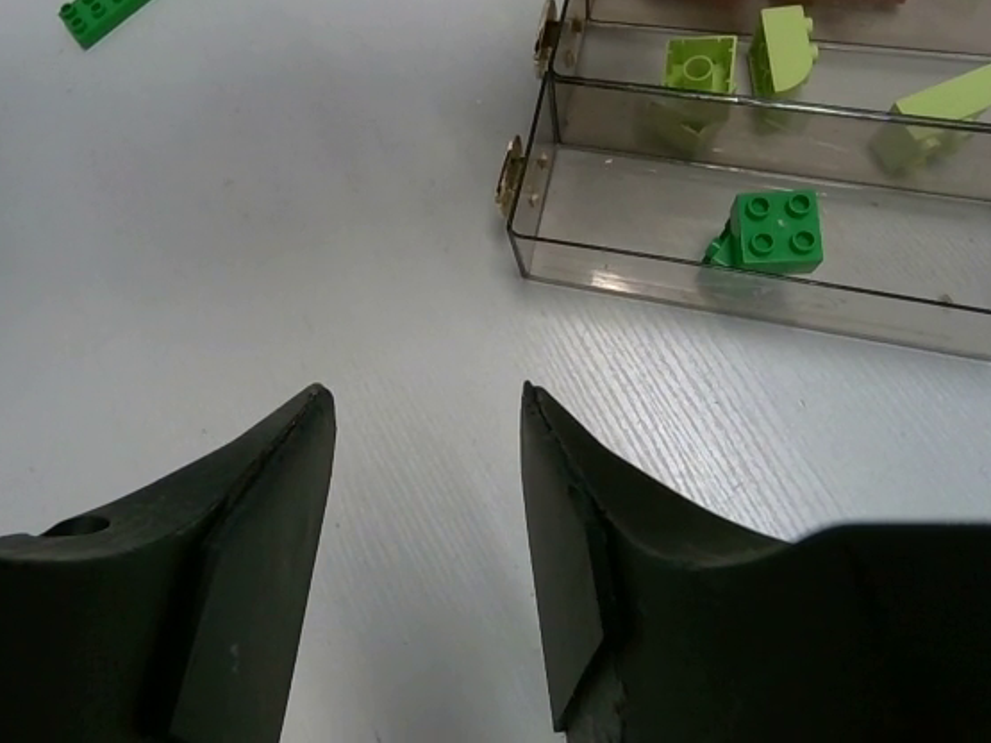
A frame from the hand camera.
Question: What's the actual width across the square green lego at (774,225)? Round it.
Answer: Just about 3 centimeters.

Question: I'd like the distance from the camera to the lime-green lego at (902,145). Round it.
Answer: I'd say 30 centimeters.

Question: Estimate depth: the square green lego at (774,225). Round it.
Answer: 29 centimeters, roughly.

